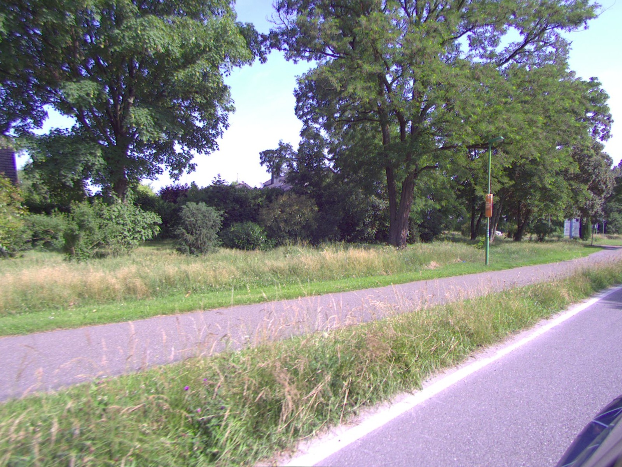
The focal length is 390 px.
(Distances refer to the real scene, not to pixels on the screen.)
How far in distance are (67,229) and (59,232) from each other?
0.51 m

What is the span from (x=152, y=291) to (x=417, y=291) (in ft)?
19.1

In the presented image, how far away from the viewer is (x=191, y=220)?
14444 mm

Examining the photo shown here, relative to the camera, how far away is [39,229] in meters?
11.1

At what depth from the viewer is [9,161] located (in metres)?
24.1

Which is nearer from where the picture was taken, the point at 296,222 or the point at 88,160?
the point at 88,160

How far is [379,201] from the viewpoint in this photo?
1102 inches

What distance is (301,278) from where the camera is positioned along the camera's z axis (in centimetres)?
1007

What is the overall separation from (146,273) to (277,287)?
2.88 metres

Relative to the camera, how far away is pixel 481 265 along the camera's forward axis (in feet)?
49.0

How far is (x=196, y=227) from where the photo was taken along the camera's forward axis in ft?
47.9

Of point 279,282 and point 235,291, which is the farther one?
point 279,282

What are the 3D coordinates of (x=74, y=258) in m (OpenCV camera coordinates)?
(-7.34, 0.76, 11.67)

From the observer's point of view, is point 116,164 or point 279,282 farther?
point 116,164

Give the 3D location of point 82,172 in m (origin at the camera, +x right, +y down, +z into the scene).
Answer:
(-9.08, -2.32, 14.87)

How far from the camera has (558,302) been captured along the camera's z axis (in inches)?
306

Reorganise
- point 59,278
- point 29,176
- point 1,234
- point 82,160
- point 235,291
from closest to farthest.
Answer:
point 59,278 → point 235,291 → point 1,234 → point 82,160 → point 29,176

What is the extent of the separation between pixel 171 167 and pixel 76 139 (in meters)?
6.41

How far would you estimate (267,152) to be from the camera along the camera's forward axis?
96.7 ft

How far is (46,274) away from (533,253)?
22087mm

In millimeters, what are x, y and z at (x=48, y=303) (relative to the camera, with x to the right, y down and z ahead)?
(-4460, 1151, 6380)

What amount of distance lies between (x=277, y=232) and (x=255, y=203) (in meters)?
9.37

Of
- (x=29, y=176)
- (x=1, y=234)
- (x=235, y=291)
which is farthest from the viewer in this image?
(x=29, y=176)
